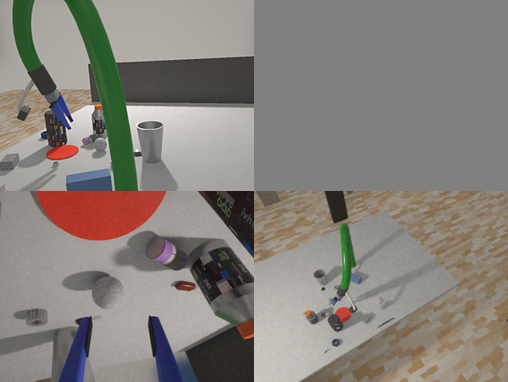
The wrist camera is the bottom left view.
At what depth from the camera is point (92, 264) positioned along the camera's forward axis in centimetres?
21.7

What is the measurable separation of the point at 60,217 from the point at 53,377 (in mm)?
265

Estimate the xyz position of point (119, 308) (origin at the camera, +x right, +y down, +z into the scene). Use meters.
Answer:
(-0.013, 0.041, 0.341)

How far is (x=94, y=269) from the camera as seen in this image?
227 mm

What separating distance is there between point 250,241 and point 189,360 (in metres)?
1.020

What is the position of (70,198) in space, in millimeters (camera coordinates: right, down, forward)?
(-44, -68, 141)

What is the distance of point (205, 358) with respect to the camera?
895mm

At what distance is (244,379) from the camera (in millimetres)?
737

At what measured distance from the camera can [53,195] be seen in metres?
0.135

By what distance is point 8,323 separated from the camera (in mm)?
278

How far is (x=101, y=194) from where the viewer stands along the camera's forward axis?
14.5 centimetres

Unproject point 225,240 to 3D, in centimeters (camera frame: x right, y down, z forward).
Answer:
(13.0, -6.1, 25.1)

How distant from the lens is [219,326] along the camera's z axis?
0.701 meters

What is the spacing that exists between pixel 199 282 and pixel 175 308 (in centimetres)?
17.9

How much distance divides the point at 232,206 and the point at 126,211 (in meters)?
0.095

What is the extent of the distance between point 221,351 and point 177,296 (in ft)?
1.998

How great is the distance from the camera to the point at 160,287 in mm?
313
